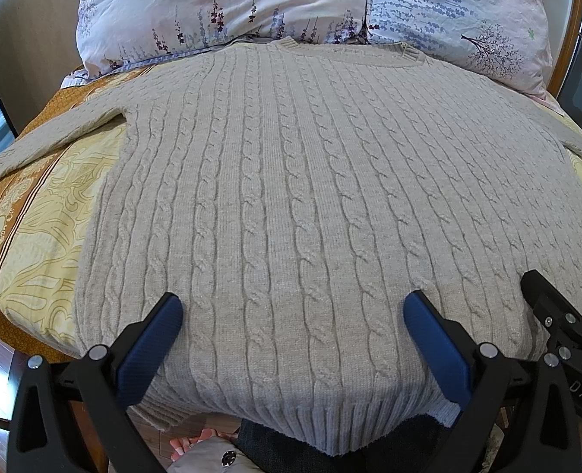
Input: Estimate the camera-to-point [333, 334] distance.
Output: About 10.4 cm
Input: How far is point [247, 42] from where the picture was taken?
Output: About 33.1 cm
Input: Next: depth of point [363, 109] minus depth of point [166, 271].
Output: About 8.4 cm
